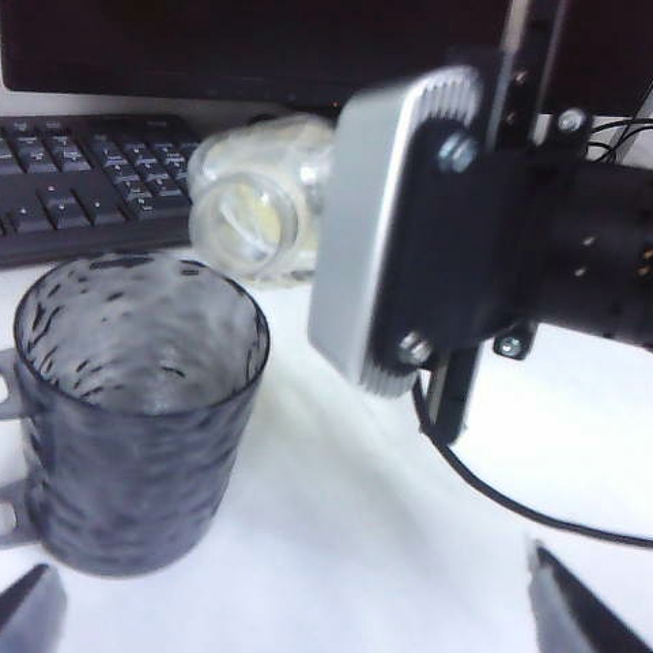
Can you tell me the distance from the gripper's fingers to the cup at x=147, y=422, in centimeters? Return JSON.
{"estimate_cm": 8.0}
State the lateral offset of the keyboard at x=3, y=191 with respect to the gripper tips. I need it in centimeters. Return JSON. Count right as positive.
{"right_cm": -18.1}
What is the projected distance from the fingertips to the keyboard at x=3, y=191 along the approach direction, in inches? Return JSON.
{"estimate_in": 10.3}
